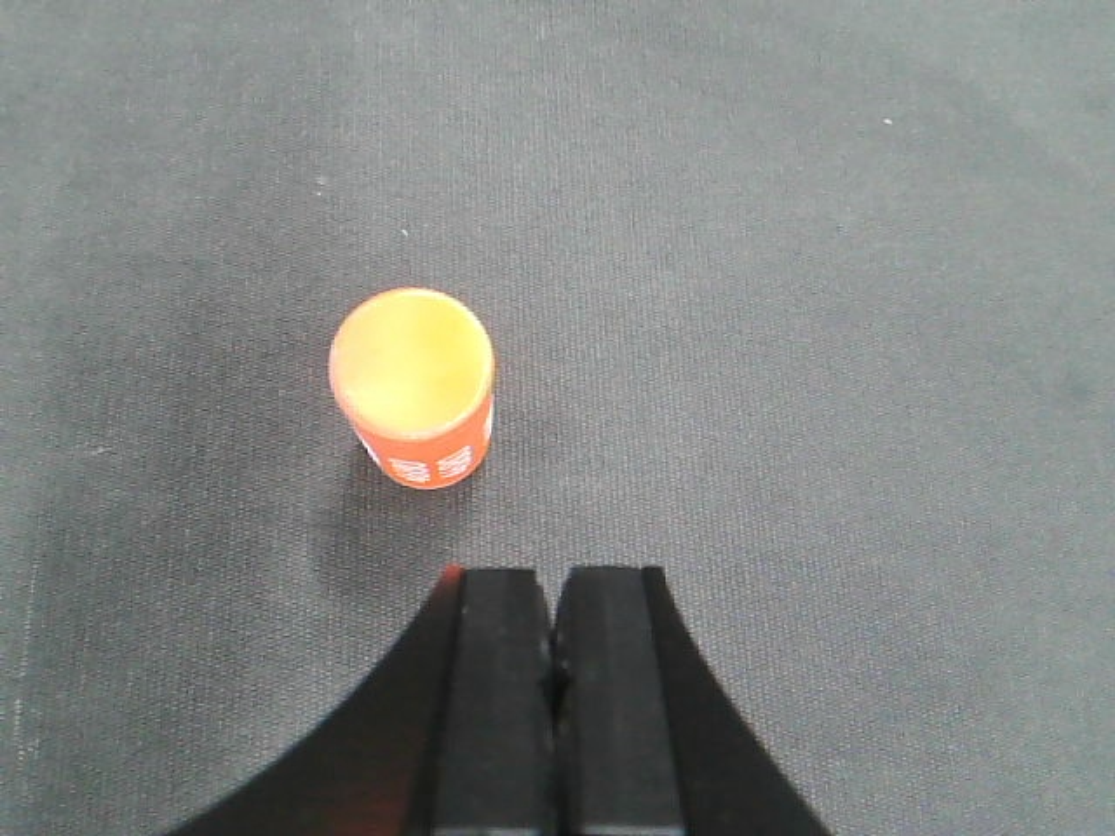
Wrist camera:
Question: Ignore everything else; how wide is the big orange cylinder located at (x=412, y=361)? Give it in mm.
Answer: 44 millimeters

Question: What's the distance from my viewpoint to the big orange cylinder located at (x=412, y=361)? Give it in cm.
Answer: 23.9 centimeters

